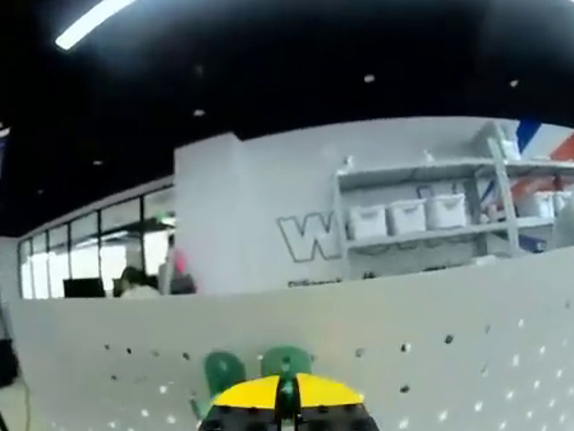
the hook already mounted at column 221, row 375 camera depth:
0.13 m.
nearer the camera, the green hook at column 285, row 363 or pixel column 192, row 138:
The green hook at column 285, row 363.
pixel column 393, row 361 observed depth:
0.12 m.
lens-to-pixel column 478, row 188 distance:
2.36 m.
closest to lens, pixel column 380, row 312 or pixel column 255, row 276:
Pixel column 380, row 312.
